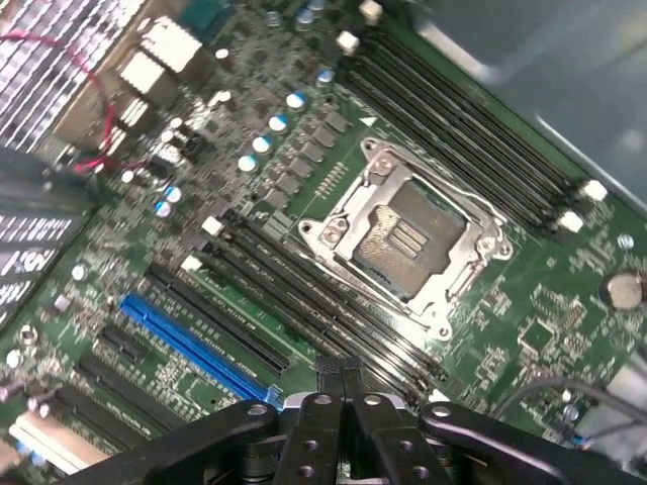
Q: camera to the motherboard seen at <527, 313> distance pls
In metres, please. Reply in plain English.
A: The camera depth at the motherboard seen at <527, 313> is 0.224 metres.
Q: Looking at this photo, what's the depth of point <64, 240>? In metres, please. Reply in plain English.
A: From the look of it, point <64, 240> is 0.207 metres from the camera.
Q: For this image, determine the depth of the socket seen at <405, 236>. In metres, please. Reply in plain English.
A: The camera depth at the socket seen at <405, 236> is 0.218 metres.
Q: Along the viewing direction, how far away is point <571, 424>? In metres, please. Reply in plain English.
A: The z-distance from the camera to point <571, 424> is 0.224 metres.
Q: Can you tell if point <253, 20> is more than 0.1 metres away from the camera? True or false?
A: True
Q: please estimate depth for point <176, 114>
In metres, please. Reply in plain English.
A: From where the picture was taken, point <176, 114> is about 0.214 metres away.
